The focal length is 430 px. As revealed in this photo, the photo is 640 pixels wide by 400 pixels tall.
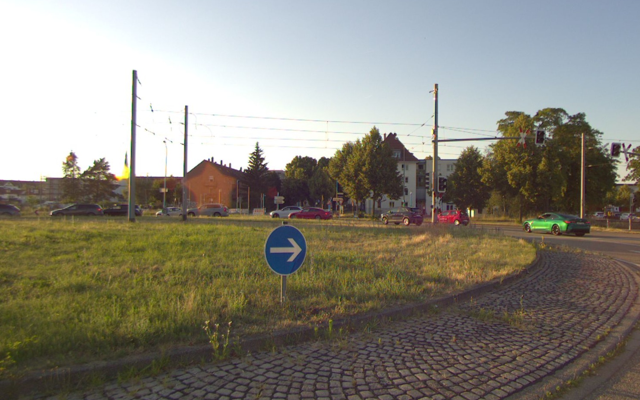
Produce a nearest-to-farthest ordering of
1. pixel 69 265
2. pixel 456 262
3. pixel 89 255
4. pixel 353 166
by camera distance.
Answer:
1. pixel 69 265
2. pixel 89 255
3. pixel 456 262
4. pixel 353 166

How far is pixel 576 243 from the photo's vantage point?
55.1 feet

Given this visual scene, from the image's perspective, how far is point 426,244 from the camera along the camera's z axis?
13036mm

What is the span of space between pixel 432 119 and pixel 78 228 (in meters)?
19.9

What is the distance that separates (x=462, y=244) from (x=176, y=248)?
8.22m

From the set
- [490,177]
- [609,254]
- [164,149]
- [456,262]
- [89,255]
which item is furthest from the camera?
[164,149]

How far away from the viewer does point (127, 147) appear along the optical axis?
2465cm

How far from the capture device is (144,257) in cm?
812

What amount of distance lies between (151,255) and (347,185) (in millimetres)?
53080

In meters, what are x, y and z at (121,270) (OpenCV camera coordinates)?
(-3.15, 1.09, 6.90)

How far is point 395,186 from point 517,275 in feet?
165

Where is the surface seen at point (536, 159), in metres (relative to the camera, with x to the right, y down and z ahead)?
(22.41, -3.98, 43.23)

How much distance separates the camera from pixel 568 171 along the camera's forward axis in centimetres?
5907

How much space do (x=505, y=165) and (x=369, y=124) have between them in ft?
65.6

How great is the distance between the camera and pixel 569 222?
81.9 ft

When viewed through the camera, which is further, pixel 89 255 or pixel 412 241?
pixel 412 241

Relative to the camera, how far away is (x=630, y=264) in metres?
10.9

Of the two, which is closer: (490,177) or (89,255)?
(89,255)

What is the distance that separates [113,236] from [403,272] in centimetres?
830

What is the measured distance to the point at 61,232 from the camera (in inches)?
480

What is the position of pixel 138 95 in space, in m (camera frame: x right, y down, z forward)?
(-10.73, -5.92, 25.59)

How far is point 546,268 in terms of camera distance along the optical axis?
9263 millimetres

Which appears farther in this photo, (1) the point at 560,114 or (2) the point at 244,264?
(1) the point at 560,114
